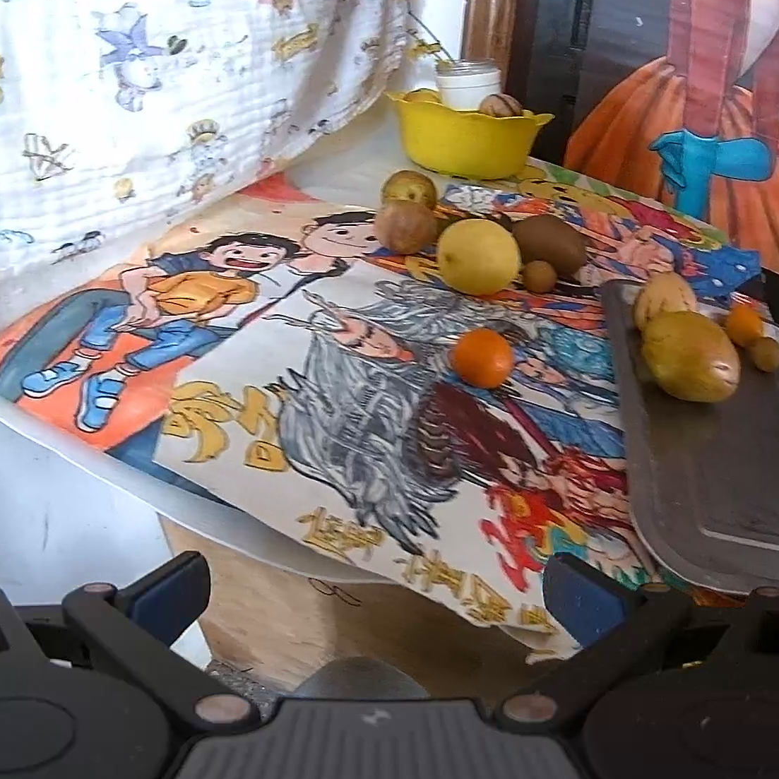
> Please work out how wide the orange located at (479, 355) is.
About 3.2 cm
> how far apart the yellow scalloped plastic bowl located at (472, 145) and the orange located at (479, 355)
About 42.2 cm
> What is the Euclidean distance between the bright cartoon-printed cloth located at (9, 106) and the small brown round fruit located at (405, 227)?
About 29.0 cm
